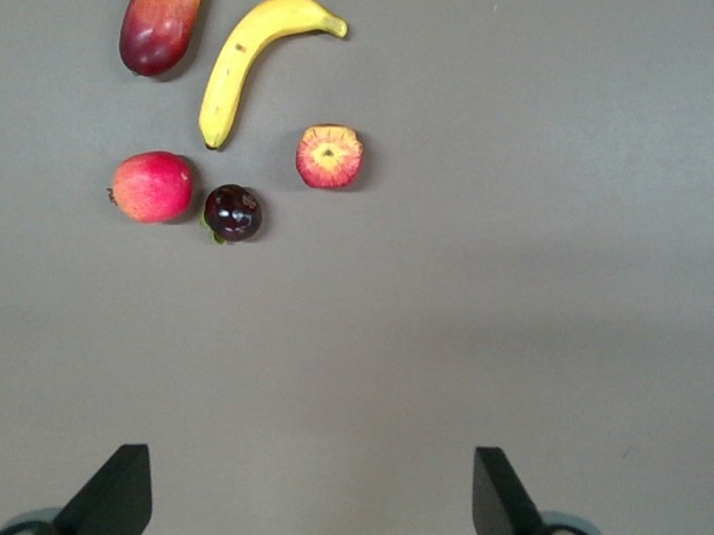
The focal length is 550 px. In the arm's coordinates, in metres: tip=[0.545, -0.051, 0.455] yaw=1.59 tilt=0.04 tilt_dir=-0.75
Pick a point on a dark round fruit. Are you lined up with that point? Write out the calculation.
Dark round fruit: pixel (233, 213)
Spot straight below the gripper: (348, 275)
Offset right in the picture ≈ -0.116 m
Offset up in the picture ≈ 0.073 m
Picture right, in the arm's axes = (cos(yaw), sin(yaw)) = (cos(1.59), sin(1.59)) = (-0.019, 1.000)
Picture up, in the arm's axes = (-sin(yaw), cos(yaw)) = (-1.000, -0.019)
Move = offset right × picture right + offset up × picture up = -0.116 × (-0.019, 1.000) + 0.073 × (-1.000, -0.019) = (-0.071, -0.117) m
Target = tip + move = (0.545, -0.051) + (-0.071, -0.117) = (0.474, -0.168) m
Length of the move = √((-0.071)² + (-0.117)²) = 0.137 m
Lined up (within 0.02 m)? 0.137 ≥ 0.02, so no
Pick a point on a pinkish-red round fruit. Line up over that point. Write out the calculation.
Pinkish-red round fruit: pixel (150, 190)
Spot straight below the gripper: (348, 275)
Offset right in the picture ≈ -0.193 m
Offset up in the picture ≈ 0.097 m
Picture right, in the arm's axes = (cos(yaw), sin(yaw)) = (cos(1.59), sin(1.59)) = (-0.019, 1.000)
Picture up, in the arm's axes = (-sin(yaw), cos(yaw)) = (-1.000, -0.019)
Move = offset right × picture right + offset up × picture up = -0.193 × (-0.019, 1.000) + 0.097 × (-1.000, -0.019) = (-0.093, -0.195) m
Target = tip + move = (0.545, -0.051) + (-0.093, -0.195) = (0.452, -0.246) m
Length of the move = √((-0.093)² + (-0.195)²) = 0.216 m
Lined up before moving (within 0.02 m)? 0.216 ≥ 0.02, so no
